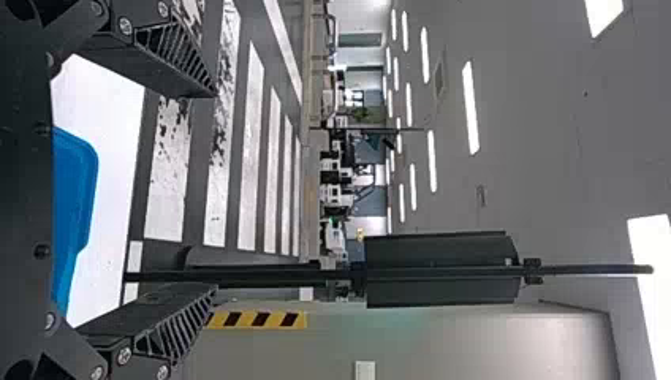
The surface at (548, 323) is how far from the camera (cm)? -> Approximately 212.1 centimetres
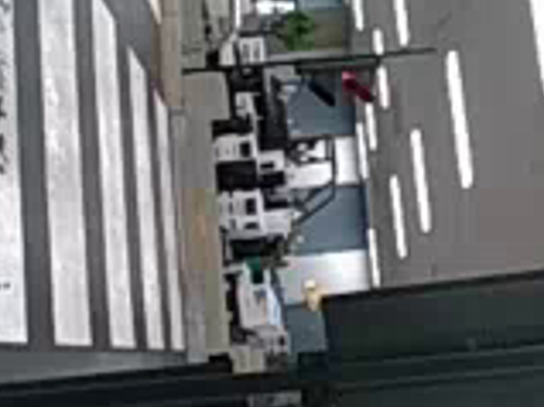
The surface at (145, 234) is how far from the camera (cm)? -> Approximately 537.0 centimetres
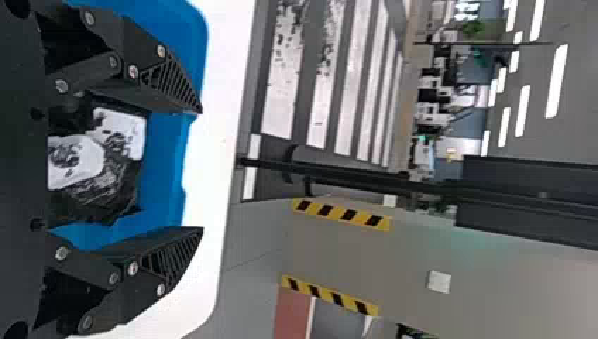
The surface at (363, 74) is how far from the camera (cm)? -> Approximately 383.6 centimetres
